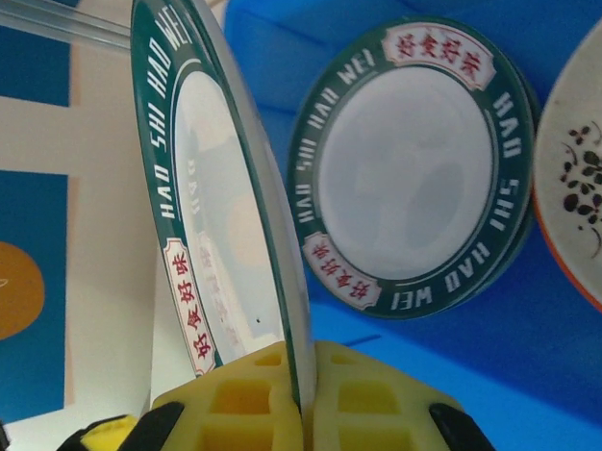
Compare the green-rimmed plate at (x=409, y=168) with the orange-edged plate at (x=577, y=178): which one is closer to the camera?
orange-edged plate
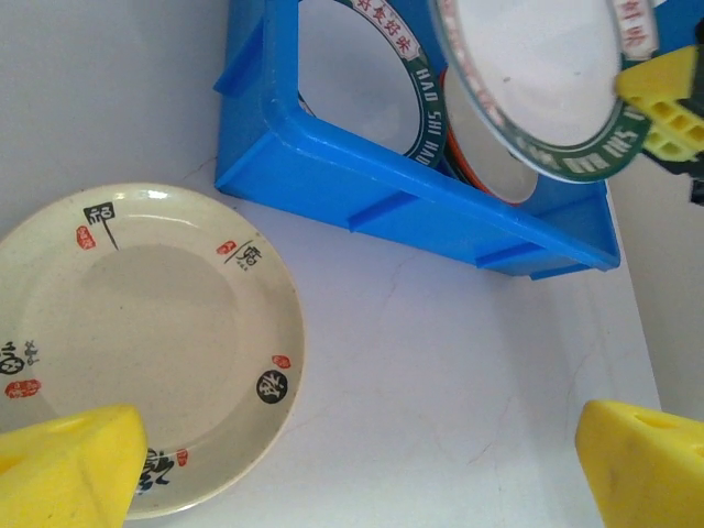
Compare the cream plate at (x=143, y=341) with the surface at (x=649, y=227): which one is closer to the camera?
cream plate at (x=143, y=341)
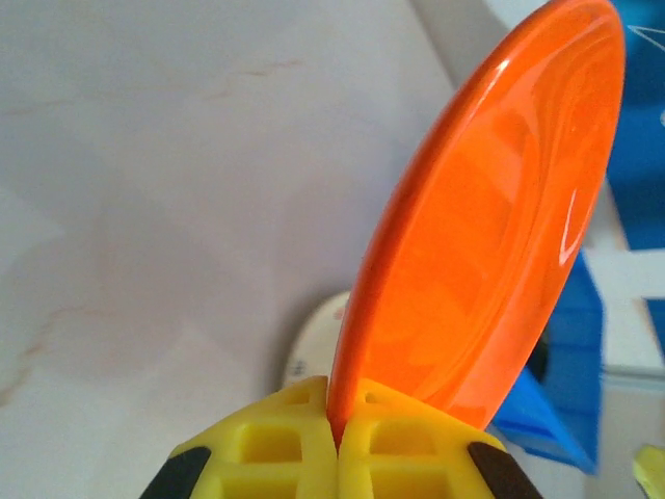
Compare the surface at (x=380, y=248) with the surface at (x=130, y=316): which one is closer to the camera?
surface at (x=380, y=248)
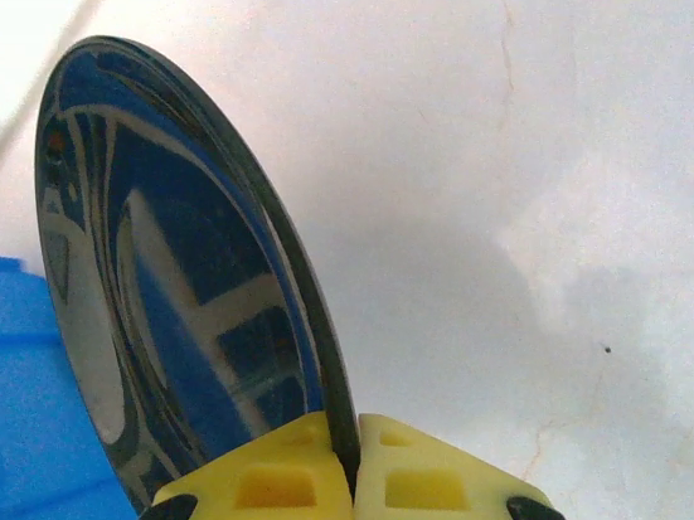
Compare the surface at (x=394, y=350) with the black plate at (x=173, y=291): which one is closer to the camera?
black plate at (x=173, y=291)
